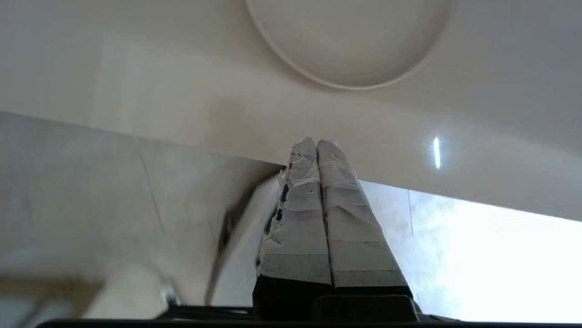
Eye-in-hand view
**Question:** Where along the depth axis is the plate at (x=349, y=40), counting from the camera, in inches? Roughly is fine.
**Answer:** 11 inches

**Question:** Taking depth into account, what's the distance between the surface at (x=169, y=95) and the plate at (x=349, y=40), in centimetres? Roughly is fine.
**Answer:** 18 centimetres

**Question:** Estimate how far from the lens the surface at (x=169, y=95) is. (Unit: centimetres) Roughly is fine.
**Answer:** 26 centimetres

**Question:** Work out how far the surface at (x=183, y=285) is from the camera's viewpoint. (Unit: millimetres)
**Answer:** 1218 millimetres

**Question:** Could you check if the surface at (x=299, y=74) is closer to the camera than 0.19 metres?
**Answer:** No

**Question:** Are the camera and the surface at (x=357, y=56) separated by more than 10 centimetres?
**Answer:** Yes

